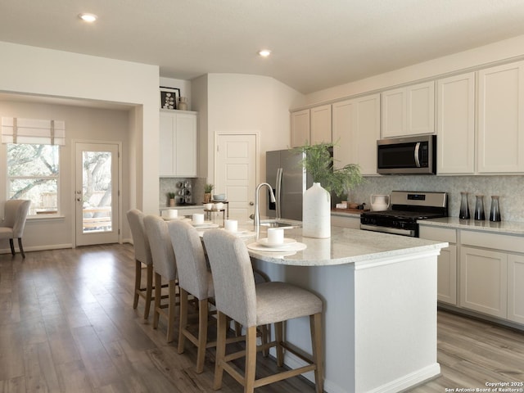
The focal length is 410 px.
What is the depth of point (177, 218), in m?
3.732
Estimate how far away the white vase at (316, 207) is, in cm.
272.3
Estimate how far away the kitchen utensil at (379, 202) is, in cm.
514.1
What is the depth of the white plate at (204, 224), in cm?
330.7
